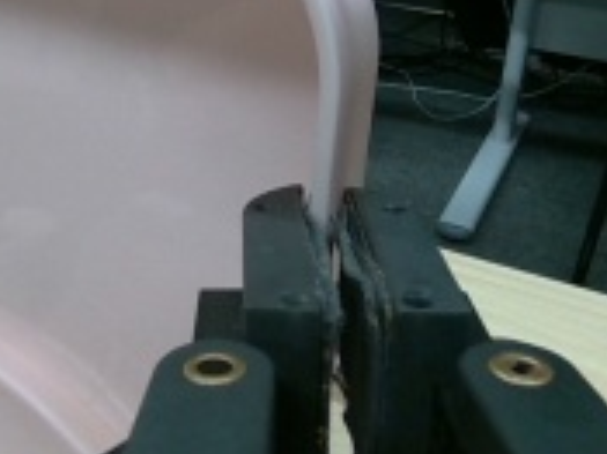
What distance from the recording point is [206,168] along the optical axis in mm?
167

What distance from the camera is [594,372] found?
408mm

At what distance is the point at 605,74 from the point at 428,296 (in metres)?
2.038

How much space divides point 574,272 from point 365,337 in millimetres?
1432

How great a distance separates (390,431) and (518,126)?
178.1 cm

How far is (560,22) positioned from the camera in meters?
1.584

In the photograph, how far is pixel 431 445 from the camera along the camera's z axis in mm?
81

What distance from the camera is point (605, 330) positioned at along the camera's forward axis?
433mm

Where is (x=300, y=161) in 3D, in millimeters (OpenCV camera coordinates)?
(-1, -13, 148)

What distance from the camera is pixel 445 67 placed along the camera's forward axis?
2086 millimetres

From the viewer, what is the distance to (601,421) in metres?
0.065

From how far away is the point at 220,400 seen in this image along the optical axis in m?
0.066

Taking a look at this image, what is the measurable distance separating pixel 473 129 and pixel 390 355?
1.809 meters

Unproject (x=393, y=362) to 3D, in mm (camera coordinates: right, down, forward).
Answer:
(9, 14, 78)

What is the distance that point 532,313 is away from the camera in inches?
17.47

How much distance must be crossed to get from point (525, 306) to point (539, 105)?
158.9cm

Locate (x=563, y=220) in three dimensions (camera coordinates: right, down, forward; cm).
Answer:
(52.2, -1.5, 155.3)
